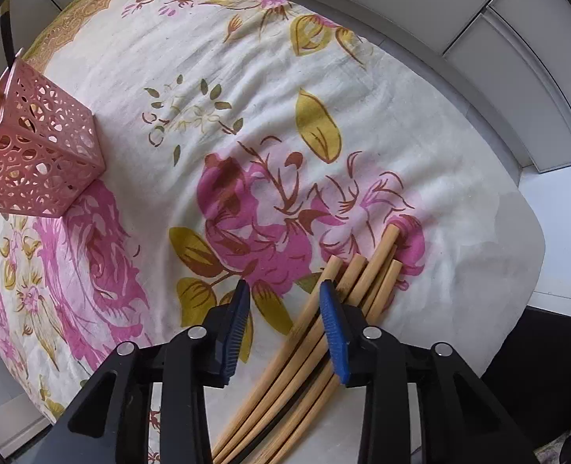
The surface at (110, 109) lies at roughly 137 millimetres from the camera.
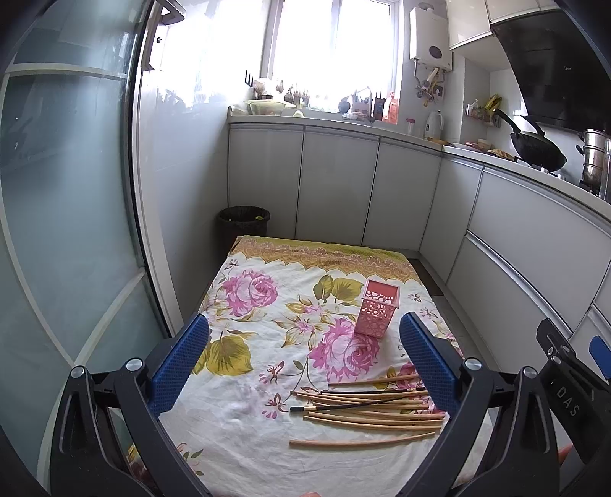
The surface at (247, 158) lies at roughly 1163 millimetres from the camera.
